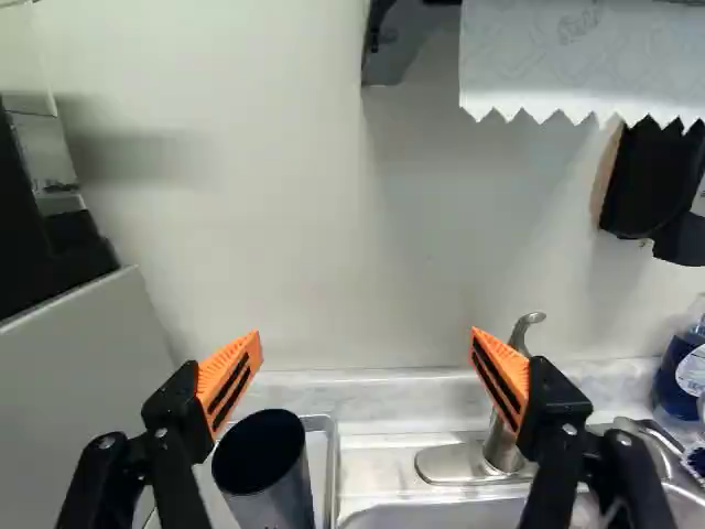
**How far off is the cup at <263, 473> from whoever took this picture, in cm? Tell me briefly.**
The cup at <263, 473> sits 31.0 centimeters from the camera.

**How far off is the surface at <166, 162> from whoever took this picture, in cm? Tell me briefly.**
The surface at <166, 162> sits 34.3 centimeters from the camera.

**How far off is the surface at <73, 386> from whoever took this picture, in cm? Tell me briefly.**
The surface at <73, 386> sits 24.0 centimeters from the camera.

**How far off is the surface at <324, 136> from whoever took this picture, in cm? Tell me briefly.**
The surface at <324, 136> sits 33.5 centimeters from the camera.

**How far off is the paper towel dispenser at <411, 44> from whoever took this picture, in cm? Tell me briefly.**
The paper towel dispenser at <411, 44> sits 21.3 centimeters from the camera.

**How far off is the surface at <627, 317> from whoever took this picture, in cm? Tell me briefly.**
The surface at <627, 317> sits 44.7 centimeters from the camera.

